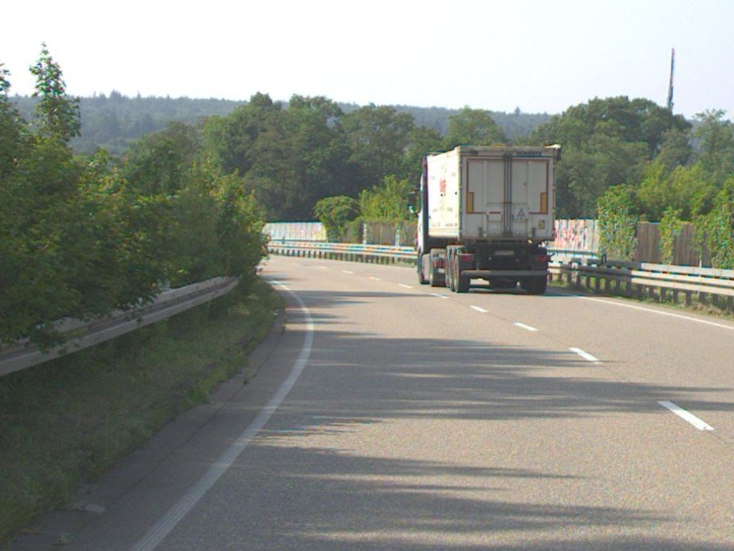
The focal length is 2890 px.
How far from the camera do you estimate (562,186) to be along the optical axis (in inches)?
2868

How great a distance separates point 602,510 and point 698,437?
6141mm

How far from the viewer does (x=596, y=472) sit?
18717 millimetres

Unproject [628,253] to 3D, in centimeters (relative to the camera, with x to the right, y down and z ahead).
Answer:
(719, -60, 7926)

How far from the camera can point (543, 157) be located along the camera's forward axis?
239ft

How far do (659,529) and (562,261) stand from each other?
5876cm

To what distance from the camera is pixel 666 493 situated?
57.0ft

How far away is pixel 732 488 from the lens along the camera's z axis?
17767 millimetres

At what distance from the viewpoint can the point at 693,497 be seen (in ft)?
55.7

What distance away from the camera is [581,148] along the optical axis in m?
72.6

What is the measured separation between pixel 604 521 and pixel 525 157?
57.5 m

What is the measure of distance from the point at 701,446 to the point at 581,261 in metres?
52.5

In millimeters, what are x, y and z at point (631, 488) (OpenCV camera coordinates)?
(1628, 1304, 17737)

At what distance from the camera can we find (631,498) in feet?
55.9

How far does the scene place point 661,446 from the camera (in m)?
21.2

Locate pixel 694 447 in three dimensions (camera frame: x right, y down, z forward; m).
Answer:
(2.41, 1.25, 21.13)

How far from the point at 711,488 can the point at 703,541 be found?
3.16 metres

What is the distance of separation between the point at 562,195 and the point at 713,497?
55.9 meters
